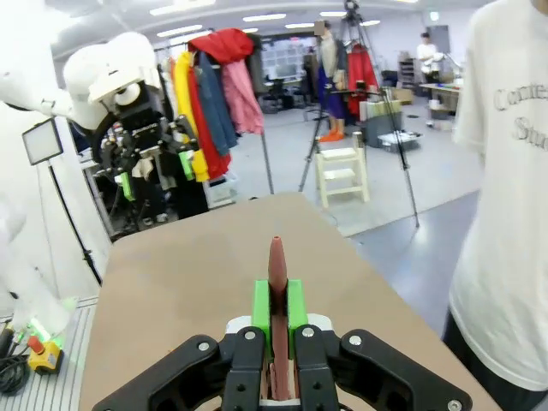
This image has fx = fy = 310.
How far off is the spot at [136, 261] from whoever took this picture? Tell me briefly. Seen from the camera, the spot at [136, 261] lies at a depth of 0.8 m.
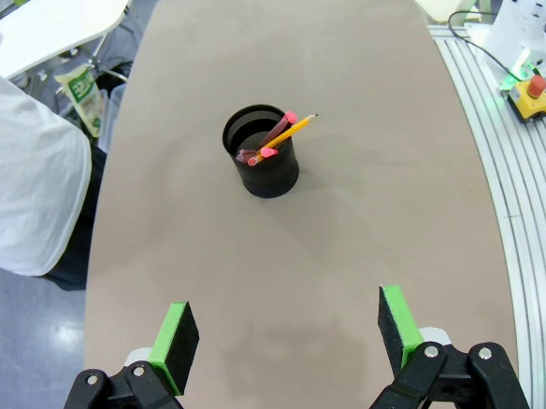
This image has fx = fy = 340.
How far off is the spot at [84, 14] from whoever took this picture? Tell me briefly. Seen from the camera, the spot at [84, 14] lies at a depth of 0.8 m.
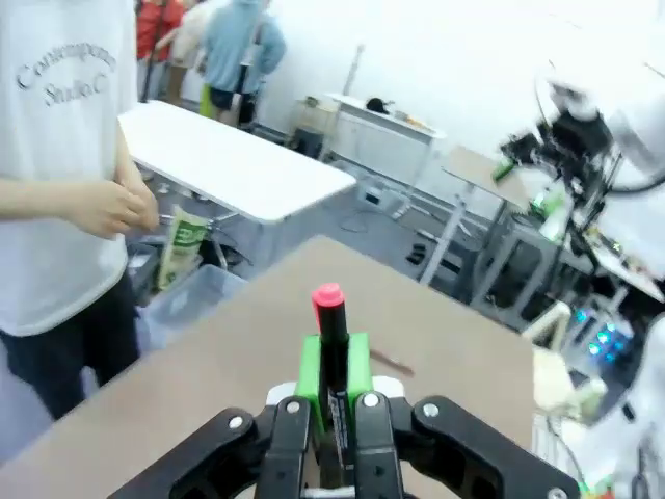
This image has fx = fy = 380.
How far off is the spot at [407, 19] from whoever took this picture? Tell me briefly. Seen from the camera, the spot at [407, 19] lies at a depth of 3.5 m.
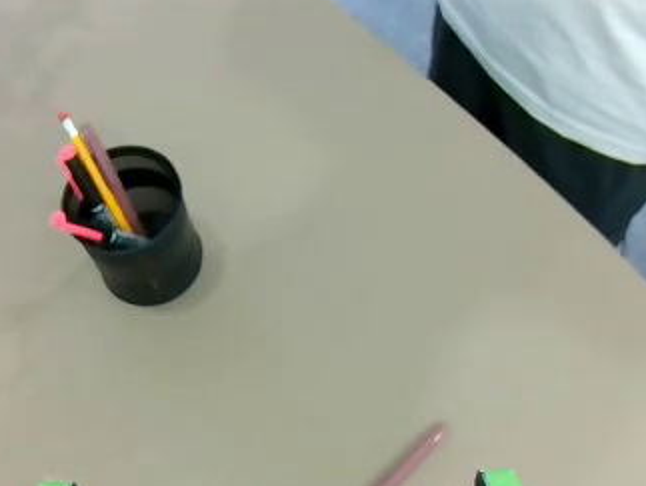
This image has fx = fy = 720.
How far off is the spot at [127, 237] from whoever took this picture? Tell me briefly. Seen from the camera, the spot at [127, 237] lies at a depth of 0.5 m.
